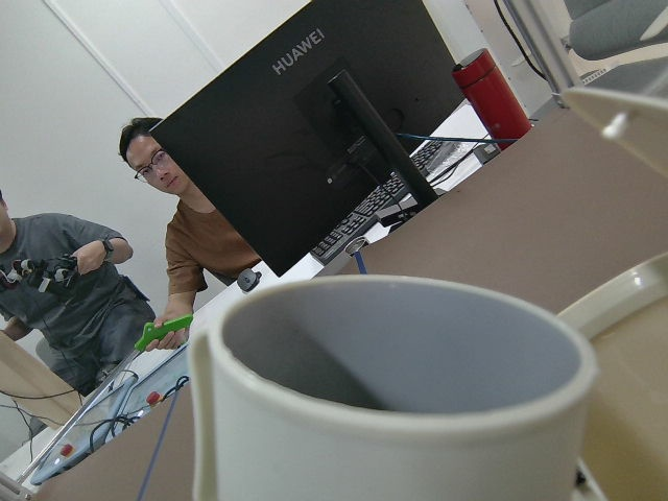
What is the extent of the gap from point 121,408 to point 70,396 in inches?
20.86

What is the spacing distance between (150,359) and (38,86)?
172.9 centimetres

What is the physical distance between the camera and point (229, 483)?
101mm

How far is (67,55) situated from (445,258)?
2437 millimetres

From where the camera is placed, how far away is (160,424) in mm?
784

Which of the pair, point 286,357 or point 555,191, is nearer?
point 286,357

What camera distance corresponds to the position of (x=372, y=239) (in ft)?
3.45

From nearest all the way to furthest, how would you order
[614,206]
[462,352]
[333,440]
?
[333,440], [462,352], [614,206]

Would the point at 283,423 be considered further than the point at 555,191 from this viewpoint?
No

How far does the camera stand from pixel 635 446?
0.704ft

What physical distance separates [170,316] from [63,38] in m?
1.65

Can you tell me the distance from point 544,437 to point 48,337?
2127 mm

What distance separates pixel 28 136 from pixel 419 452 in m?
2.87

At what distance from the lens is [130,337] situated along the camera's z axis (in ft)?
5.96

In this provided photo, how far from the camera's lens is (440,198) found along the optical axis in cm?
74.2

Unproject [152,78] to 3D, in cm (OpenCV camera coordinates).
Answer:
(-91.8, -85.7, 242.8)

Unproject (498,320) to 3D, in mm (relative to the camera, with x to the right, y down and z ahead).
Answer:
(46, 20, 137)

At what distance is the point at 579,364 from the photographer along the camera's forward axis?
114 mm

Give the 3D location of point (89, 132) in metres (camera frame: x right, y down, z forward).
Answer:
(-1.256, -0.598, 2.461)

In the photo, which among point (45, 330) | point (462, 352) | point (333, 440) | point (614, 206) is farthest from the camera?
point (45, 330)

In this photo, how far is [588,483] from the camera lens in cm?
16.5

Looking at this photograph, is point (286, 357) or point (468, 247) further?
point (468, 247)

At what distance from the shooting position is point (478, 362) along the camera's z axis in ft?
0.47
